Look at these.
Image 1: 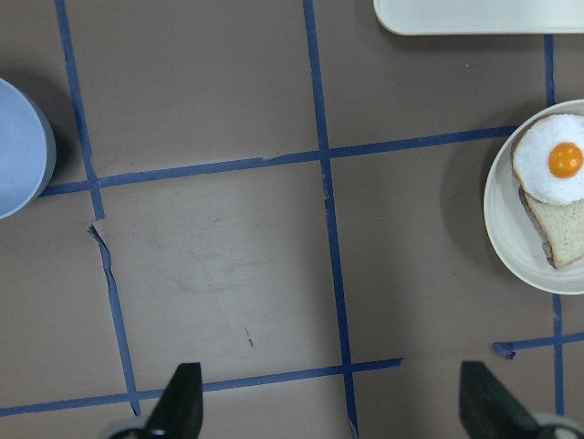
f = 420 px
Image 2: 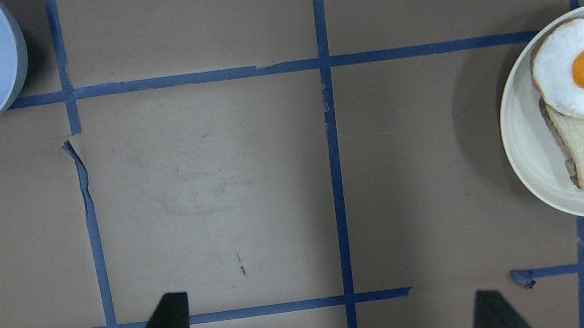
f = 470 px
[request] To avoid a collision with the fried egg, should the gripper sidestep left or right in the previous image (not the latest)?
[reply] left
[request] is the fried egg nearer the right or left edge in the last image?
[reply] right
